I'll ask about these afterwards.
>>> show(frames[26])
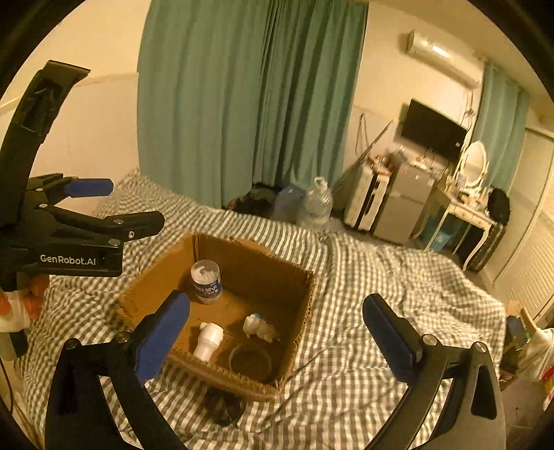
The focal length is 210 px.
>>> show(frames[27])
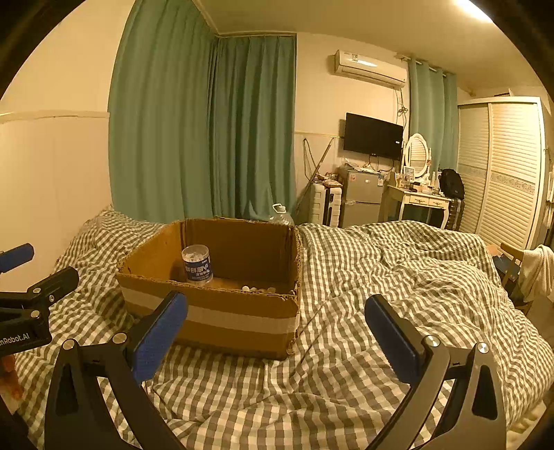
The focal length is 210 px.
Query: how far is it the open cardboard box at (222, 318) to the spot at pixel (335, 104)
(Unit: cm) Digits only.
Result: 236.9
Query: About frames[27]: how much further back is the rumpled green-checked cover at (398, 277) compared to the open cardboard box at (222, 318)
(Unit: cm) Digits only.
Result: 22.4
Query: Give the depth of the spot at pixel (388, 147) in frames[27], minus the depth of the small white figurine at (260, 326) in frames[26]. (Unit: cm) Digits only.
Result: 163.9
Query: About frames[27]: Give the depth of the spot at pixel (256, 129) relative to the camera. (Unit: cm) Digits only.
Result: 204.7
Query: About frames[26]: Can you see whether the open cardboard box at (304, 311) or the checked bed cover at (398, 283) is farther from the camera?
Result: checked bed cover
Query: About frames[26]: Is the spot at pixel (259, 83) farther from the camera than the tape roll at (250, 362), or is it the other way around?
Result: spot at pixel (259, 83)
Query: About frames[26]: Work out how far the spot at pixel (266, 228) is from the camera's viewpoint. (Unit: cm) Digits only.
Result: 66.6
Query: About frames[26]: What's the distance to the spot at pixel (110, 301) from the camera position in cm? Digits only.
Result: 32.2
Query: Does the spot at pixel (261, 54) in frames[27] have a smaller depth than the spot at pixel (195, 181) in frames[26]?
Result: No.
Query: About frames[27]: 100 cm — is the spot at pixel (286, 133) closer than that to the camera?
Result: No.
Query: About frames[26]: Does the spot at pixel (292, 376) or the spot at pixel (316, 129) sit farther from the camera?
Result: spot at pixel (316, 129)
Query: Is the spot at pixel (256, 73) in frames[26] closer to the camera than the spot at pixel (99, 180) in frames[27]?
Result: No.
